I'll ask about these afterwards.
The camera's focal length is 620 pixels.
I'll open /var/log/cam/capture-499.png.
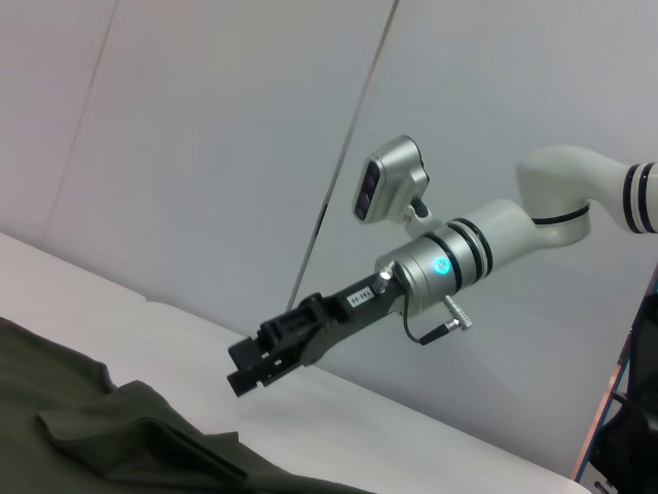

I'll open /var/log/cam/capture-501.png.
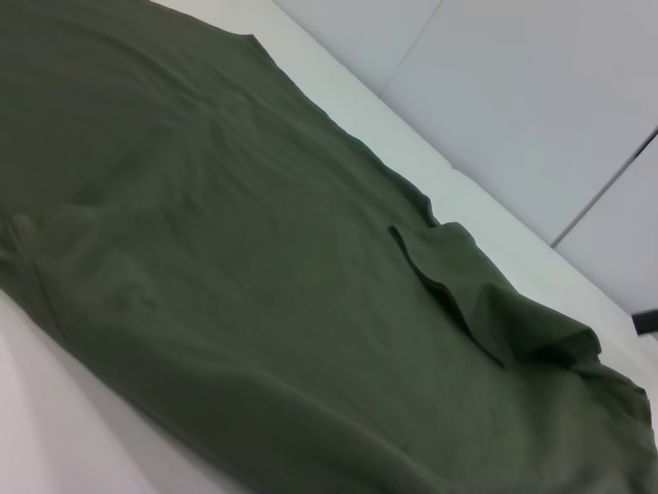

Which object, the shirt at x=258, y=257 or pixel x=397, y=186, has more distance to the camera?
Pixel x=397, y=186, by depth.
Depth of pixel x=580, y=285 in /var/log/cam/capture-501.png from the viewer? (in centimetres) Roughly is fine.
It's roughly 82 cm from the lens.
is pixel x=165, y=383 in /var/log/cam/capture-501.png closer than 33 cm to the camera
yes
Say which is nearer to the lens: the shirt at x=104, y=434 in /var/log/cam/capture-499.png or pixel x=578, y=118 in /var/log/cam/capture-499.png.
Closer: the shirt at x=104, y=434 in /var/log/cam/capture-499.png
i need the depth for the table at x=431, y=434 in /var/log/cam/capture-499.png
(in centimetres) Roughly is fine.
It's 72 cm away.
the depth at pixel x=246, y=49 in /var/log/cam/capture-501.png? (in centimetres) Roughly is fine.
78 cm.
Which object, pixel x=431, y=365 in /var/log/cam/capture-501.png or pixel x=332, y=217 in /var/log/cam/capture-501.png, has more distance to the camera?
Pixel x=332, y=217 in /var/log/cam/capture-501.png.
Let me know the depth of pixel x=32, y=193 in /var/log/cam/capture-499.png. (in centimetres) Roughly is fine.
About 94 cm from the camera.
